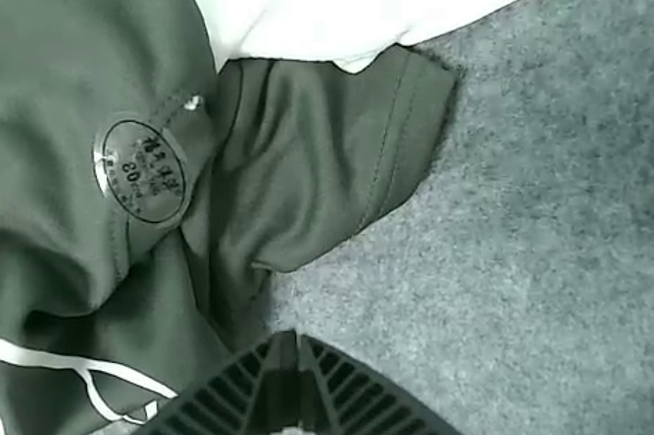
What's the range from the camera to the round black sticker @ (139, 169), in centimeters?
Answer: Roughly 18.3 centimeters.
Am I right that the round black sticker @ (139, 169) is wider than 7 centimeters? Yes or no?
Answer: no
